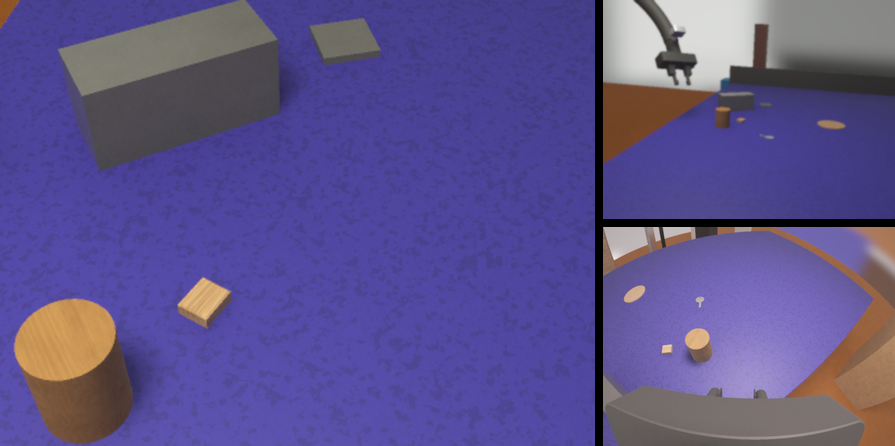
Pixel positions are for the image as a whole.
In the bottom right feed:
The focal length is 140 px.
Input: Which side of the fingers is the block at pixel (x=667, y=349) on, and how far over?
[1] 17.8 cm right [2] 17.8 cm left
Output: 2
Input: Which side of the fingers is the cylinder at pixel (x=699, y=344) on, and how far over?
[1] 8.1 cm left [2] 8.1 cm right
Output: 1
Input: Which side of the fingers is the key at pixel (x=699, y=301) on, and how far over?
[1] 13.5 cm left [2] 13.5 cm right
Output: 1
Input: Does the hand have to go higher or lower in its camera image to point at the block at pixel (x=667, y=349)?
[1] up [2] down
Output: 1
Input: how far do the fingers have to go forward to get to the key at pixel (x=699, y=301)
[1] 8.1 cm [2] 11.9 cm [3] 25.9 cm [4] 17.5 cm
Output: 3
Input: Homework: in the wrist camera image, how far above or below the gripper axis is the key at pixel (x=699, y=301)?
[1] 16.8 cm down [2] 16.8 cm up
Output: 2
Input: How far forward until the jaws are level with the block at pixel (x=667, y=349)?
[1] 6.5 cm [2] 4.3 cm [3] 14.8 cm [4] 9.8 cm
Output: 3
